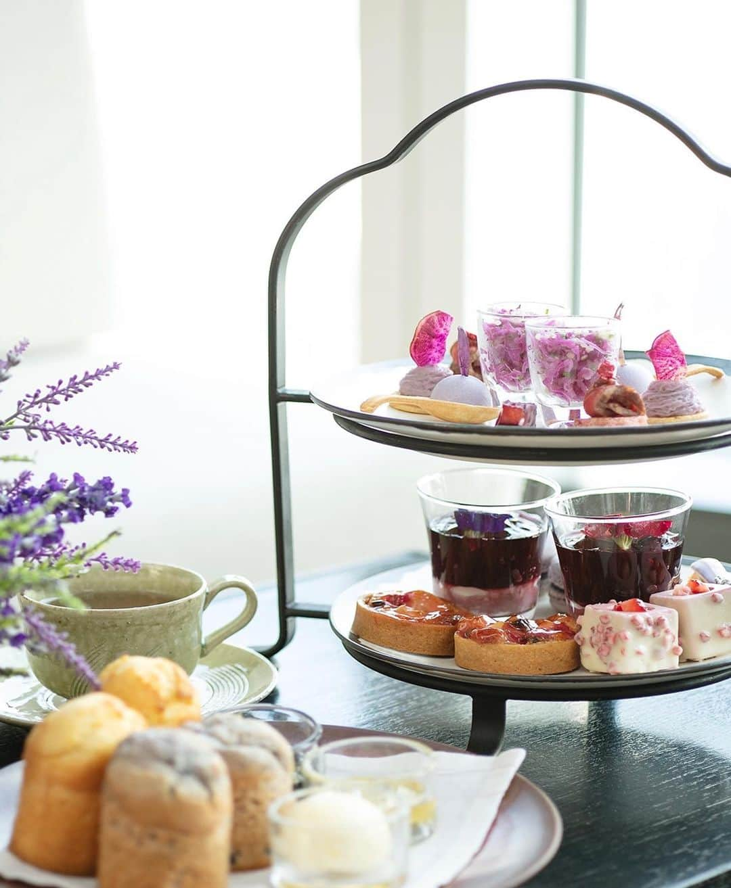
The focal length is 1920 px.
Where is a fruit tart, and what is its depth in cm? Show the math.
Pixel: (517, 644)
Edge pixels: (455, 644), (577, 646)
Span in the image = sqrt((577 - 455)**2 + (646 - 644)**2) = 122 px
Physical span ~ 5.6 cm
Depth = focal length * physical span / span in the image = 1920 * 5.6 / 122 = 88.1 cm
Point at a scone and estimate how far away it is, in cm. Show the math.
Pixel: (68, 782)
Edge pixels: (42, 868), (97, 694)
Span in the image = sqrt((97 - 42)**2 + (868 - 694)**2) = 182 px
Physical span ~ 6.8 cm
Depth = focal length * physical span / span in the image = 1920 * 6.8 / 182 = 71.7 cm
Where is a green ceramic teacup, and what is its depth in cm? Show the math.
Pixel: (133, 619)
Edge pixels: (28, 651), (256, 594)
Span in the image = sqrt((256 - 28)**2 + (651 - 594)**2) = 235 px
Physical span ~ 10.8 cm
Depth = focal length * physical span / span in the image = 1920 * 10.8 / 235 = 88.2 cm
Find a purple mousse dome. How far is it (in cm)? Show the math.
Pixel: (671, 399)
Edge pixels: (642, 396), (700, 400)
Span in the image = sqrt((700 - 642)**2 + (400 - 396)**2) = 58 px
Physical span ~ 2.7 cm
Depth = focal length * physical span / span in the image = 1920 * 2.7 / 58 = 89.4 cm
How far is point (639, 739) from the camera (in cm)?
92.9
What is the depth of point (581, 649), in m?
0.88
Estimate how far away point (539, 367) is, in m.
0.90
